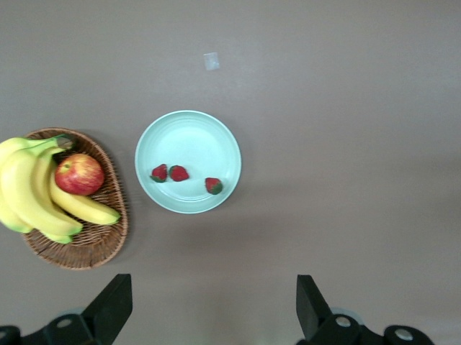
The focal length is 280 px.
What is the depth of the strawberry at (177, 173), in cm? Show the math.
Physical size ≈ 3.4 cm
Opposite edges: (169, 173), (187, 173)
Apparent size = 187 - 169 = 18 px
Depth = focal length * physical size / apparent size = 280 * 3.4 / 18 = 52.9 cm
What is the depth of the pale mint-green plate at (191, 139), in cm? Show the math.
Physical size ≈ 20.0 cm
Opposite edges: (135, 161), (240, 161)
Apparent size = 240 - 135 = 105 px
Depth = focal length * physical size / apparent size = 280 * 20.0 / 105 = 53.3 cm
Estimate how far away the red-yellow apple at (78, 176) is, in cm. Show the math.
Physical size ≈ 7.0 cm
Opposite edges: (71, 192), (89, 156)
Apparent size = sqrt((89 - 71)^2 + (192 - 156)^2) = 40 px
Depth = focal length * physical size / apparent size = 280 * 7.0 / 40 = 49.0 cm
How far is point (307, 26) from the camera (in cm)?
51.7
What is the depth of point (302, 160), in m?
0.56
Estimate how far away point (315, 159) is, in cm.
56.2
